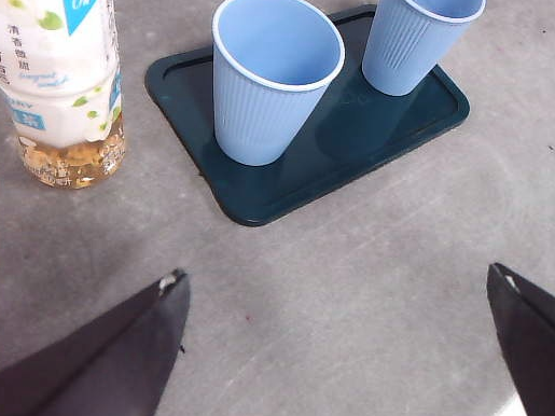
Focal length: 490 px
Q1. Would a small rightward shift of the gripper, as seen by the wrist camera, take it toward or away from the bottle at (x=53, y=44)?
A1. away from

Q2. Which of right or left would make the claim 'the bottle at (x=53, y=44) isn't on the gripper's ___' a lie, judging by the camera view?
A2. left

